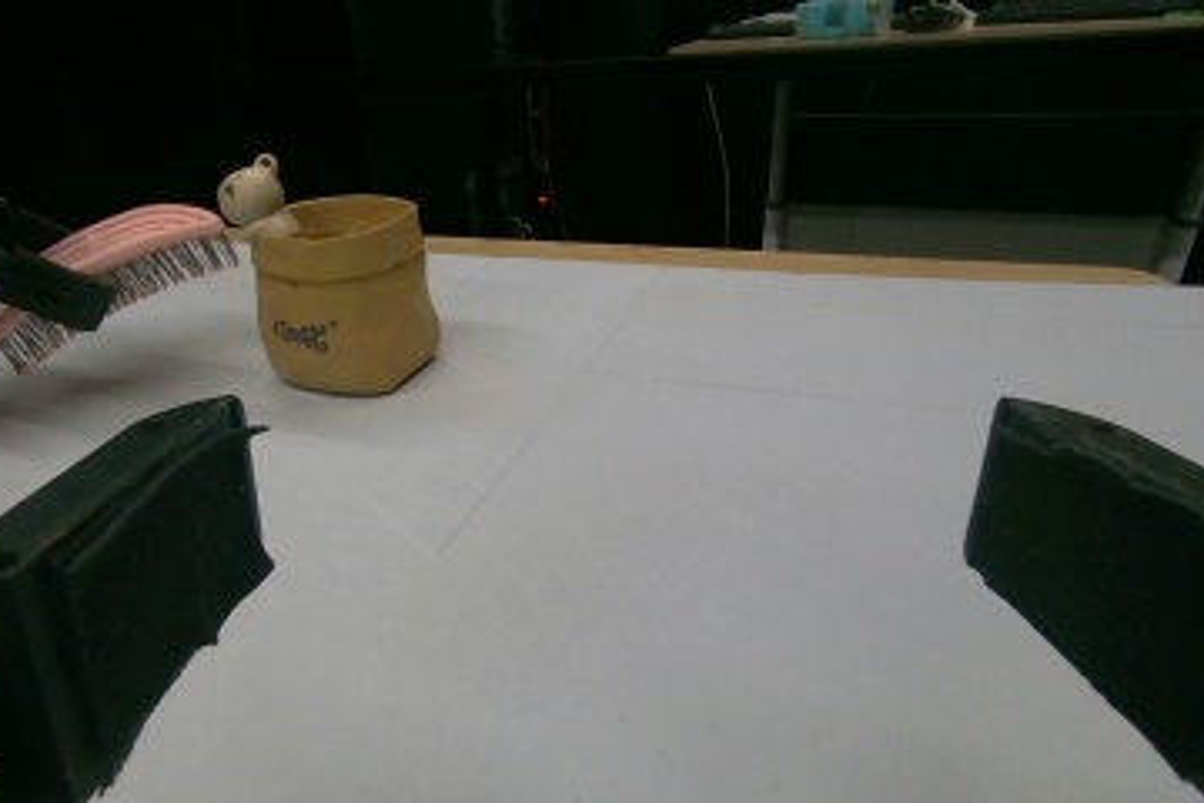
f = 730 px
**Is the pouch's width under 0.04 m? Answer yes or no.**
no

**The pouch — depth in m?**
about 0.311 m

